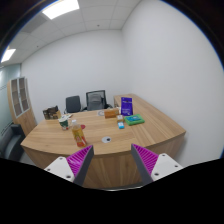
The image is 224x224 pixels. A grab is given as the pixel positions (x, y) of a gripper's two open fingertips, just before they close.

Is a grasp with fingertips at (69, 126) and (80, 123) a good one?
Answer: Yes

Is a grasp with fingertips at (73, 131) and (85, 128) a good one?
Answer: No

